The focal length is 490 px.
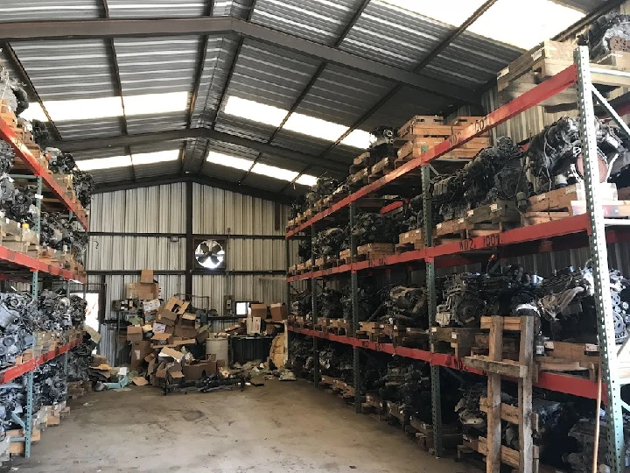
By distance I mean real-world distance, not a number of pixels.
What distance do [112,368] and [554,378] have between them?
1188 cm

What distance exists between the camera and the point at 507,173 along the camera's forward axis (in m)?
5.01

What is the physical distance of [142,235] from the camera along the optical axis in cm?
1599

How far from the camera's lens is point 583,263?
603 centimetres

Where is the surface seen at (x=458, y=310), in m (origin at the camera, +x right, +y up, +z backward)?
(1.58, -0.81, -5.38)

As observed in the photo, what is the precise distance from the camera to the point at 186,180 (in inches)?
653

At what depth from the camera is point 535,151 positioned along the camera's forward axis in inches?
174

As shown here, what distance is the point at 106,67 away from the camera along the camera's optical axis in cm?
814

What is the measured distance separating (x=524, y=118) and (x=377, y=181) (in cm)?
229

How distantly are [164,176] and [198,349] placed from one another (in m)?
5.82

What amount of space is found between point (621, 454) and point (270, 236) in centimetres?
1470

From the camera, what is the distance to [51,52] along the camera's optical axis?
7.29m

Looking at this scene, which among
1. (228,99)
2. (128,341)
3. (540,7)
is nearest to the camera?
(540,7)

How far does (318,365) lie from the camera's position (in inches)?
439

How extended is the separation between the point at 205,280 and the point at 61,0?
11033mm

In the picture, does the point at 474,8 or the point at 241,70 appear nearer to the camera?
the point at 474,8

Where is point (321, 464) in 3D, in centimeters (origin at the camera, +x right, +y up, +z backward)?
(8, -270, -578)

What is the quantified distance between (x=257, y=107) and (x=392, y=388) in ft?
21.0

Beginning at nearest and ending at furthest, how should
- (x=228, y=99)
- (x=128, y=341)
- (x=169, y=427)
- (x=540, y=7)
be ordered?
(x=540, y=7) < (x=169, y=427) < (x=228, y=99) < (x=128, y=341)

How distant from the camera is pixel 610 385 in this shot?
3.36 metres

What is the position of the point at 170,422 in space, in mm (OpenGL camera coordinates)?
(-2399, -3080, -8086)

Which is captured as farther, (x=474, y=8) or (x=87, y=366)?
(x=87, y=366)

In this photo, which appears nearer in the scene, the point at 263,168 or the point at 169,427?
the point at 169,427
